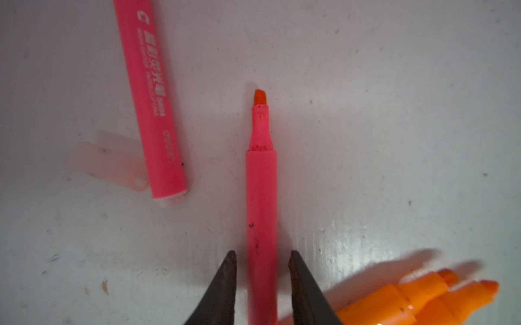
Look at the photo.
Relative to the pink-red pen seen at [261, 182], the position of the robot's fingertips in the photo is lower.
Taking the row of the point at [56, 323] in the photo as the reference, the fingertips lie above it.
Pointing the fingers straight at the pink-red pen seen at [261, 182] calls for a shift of 0.000 m right and 0.042 m up.
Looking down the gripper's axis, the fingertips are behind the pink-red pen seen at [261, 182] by 0.008 m.
